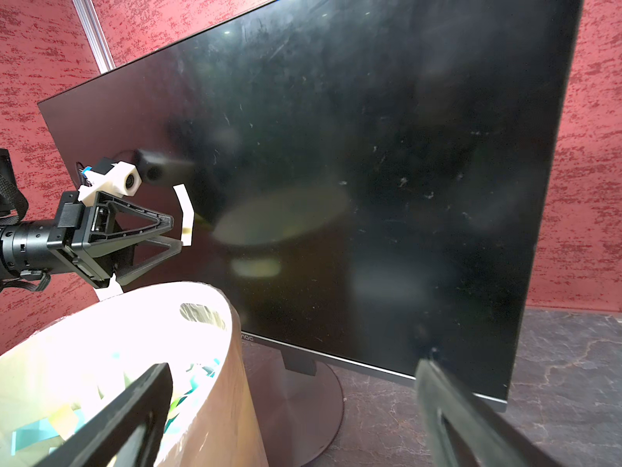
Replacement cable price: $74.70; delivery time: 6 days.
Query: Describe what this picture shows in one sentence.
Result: A black monitor stands on a dark surface in front of a red textured wall, with a pale round container holding coloured scraps and a black robotic gripper at the left.
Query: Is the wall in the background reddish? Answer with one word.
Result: Yes
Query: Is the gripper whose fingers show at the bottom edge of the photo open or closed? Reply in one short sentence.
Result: The gripper is open.
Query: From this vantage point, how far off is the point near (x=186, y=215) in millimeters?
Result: 332
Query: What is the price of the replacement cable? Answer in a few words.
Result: $74.70
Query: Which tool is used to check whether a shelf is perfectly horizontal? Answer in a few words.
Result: A spirit level
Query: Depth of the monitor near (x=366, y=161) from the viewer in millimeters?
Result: 229
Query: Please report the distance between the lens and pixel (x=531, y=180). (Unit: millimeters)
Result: 196
